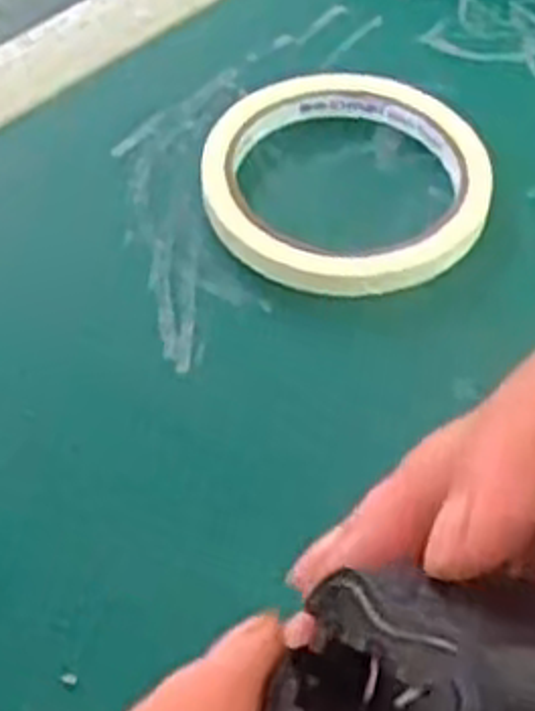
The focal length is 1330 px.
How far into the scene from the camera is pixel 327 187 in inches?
17.69

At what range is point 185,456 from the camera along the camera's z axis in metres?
0.385

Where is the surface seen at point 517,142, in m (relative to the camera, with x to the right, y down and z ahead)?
(0.089, -0.075, 0.463)

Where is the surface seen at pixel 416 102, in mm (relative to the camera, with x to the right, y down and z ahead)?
(53, -90, 464)

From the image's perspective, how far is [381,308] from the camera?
416 mm

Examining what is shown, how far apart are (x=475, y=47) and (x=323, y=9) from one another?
0.204 ft

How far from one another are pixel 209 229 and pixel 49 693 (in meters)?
0.161

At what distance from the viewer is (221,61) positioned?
0.487m

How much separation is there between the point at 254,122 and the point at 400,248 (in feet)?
0.257

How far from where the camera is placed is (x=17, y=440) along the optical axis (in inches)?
15.26

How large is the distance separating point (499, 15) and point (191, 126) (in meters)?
0.137

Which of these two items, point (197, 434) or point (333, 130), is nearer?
point (197, 434)

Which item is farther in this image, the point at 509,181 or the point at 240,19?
the point at 240,19

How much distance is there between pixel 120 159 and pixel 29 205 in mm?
37

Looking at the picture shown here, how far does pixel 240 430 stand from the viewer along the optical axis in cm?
39.1

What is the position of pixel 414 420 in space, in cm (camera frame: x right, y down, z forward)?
(4.3, 1.9, 39.2)

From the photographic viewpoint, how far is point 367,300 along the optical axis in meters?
0.417

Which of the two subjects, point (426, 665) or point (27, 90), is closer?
point (426, 665)

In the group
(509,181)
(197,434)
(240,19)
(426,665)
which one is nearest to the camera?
(426,665)

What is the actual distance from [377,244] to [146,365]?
87mm

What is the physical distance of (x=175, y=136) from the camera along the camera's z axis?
46.4 centimetres

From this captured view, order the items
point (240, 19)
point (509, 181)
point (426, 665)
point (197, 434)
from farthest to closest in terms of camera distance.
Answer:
1. point (240, 19)
2. point (509, 181)
3. point (197, 434)
4. point (426, 665)

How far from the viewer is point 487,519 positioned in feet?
0.696
